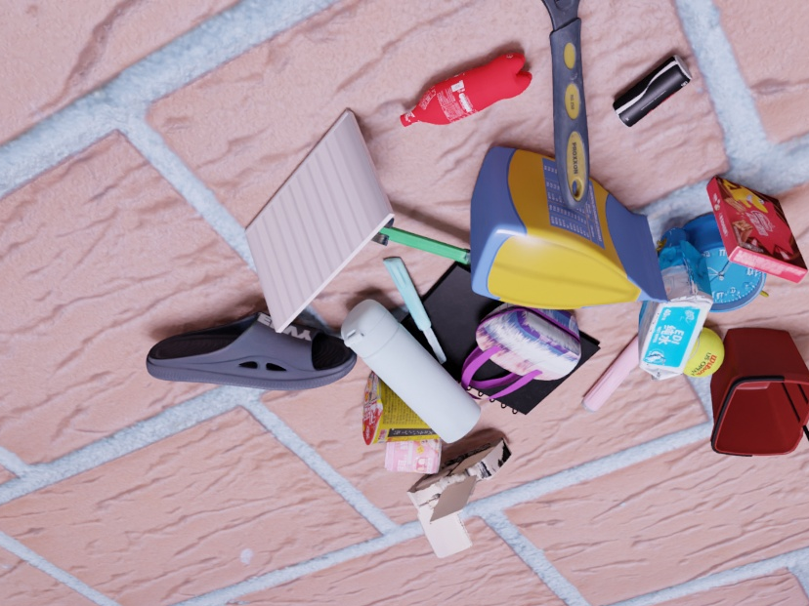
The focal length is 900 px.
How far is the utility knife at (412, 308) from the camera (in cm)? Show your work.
Edge pixels: (390, 256), (444, 363)
Physical size across the line of sight ~ 14.8 cm
Size in pixels = sqrt((444 - 390)**2 + (363 - 256)**2) = 120 px
Depth = focal length * physical size / size in pixels = 900 * 14.8 / 120 = 111.0 cm
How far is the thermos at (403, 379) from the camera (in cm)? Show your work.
Edge pixels: (350, 311), (471, 431)
Physical size across the line of sight ~ 21.4 cm
Size in pixels = sqrt((471 - 350)**2 + (431 - 311)**2) = 170 px
Depth = focal length * physical size / size in pixels = 900 * 21.4 / 170 = 113.3 cm
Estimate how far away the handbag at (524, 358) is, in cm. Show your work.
Edge pixels: (466, 358), (580, 357)
Physical size across the line of sight ~ 14.5 cm
Size in pixels = sqrt((580 - 466)**2 + (358 - 357)**2) = 114 px
Depth = focal length * physical size / size in pixels = 900 * 14.5 / 114 = 114.5 cm
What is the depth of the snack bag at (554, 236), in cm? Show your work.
Edge pixels: (470, 241), (654, 242)
Physical size across the line of sight ~ 19.8 cm
Size in pixels = sqrt((654 - 470)**2 + (242 - 241)**2) = 184 px
Depth = focal length * physical size / size in pixels = 900 * 19.8 / 184 = 96.8 cm
